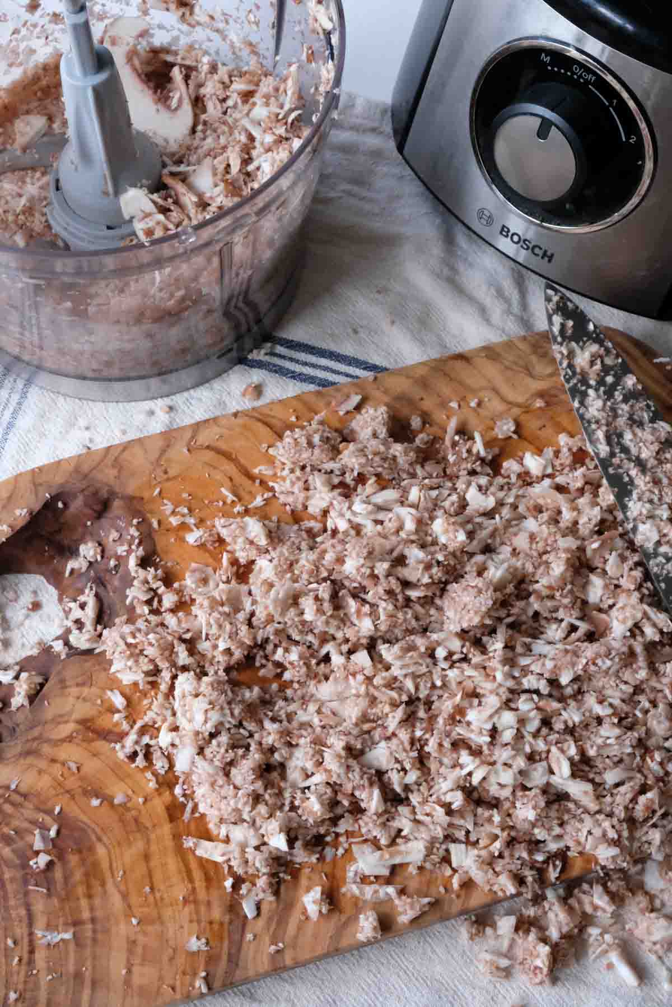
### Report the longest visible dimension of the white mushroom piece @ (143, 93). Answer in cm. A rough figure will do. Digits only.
6

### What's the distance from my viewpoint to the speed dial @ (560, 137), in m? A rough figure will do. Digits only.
0.60

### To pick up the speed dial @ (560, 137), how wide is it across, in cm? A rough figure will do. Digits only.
8

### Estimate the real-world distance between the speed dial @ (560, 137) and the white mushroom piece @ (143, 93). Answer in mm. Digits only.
190

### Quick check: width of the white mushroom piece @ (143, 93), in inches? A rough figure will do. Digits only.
1

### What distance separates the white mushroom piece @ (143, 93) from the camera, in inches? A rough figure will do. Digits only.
27

